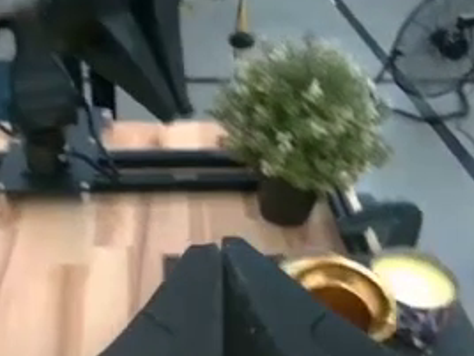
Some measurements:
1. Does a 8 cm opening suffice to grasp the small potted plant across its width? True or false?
false
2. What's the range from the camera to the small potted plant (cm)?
roughly 58.0 cm
